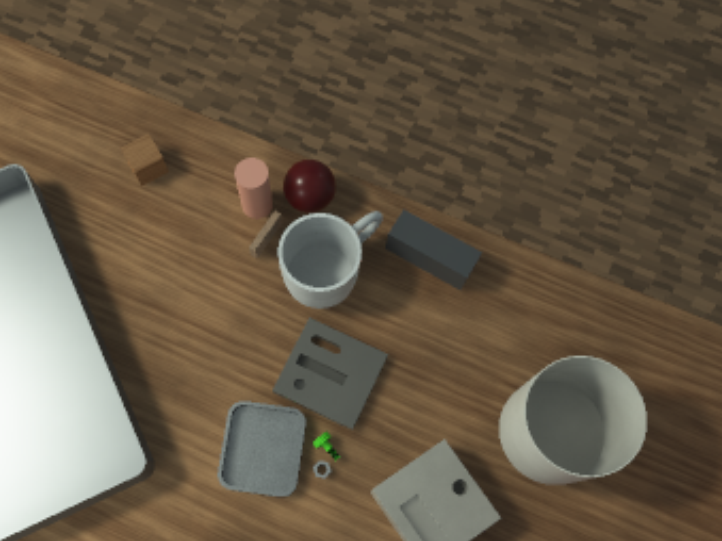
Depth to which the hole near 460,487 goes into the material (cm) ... 2.1 cm
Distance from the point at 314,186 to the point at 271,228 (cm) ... 6.5 cm
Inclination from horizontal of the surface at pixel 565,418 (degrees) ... 0 degrees
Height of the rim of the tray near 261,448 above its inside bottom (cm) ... 0.9 cm
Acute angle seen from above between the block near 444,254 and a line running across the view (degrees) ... 30 degrees
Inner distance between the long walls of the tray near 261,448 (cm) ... 7.2 cm
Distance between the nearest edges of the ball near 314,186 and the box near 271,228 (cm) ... 1.4 cm
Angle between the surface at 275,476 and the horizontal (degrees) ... 0 degrees
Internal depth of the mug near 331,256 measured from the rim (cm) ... 6.5 cm
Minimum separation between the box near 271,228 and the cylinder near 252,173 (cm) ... 1.0 cm
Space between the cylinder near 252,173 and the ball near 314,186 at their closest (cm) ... 1.3 cm
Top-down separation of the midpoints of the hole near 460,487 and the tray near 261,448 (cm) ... 19.6 cm
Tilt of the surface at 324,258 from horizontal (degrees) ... 1 degree
